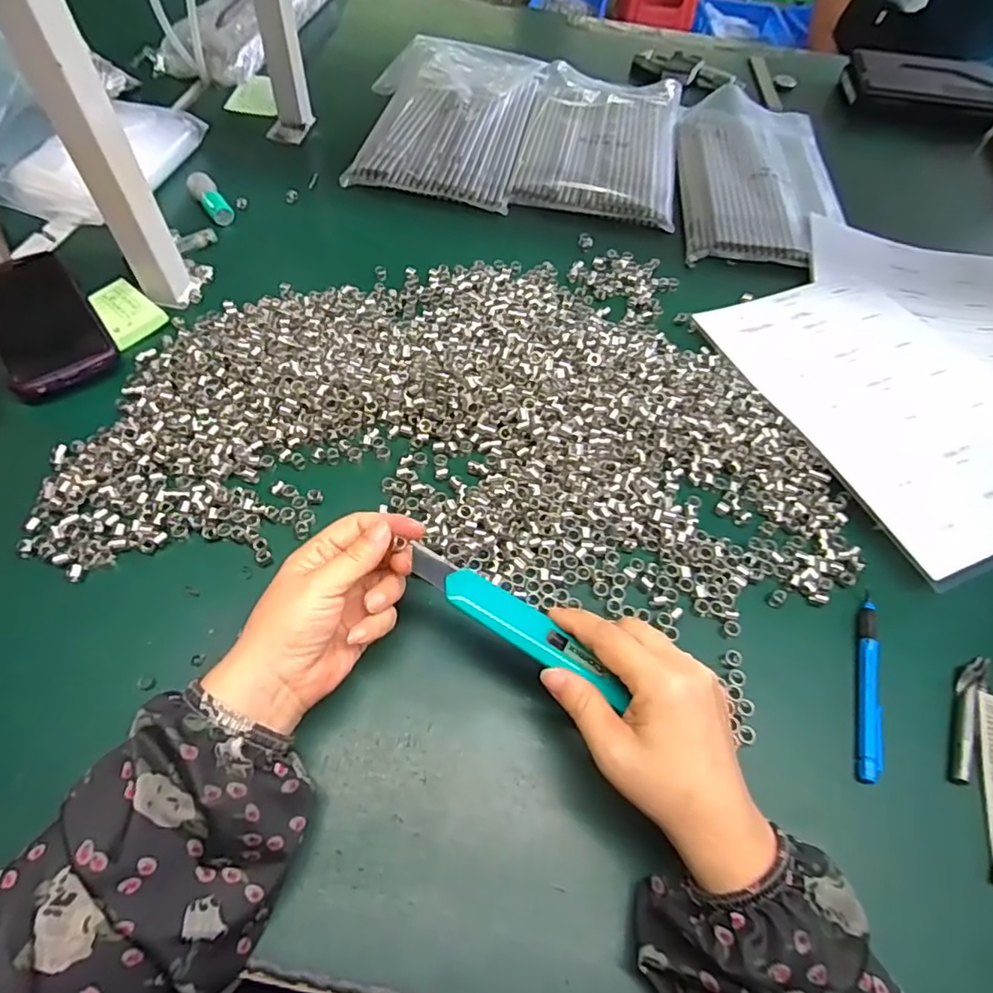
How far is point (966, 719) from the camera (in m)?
0.360
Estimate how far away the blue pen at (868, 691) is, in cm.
36.7
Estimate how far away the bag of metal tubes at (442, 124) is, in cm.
71.1
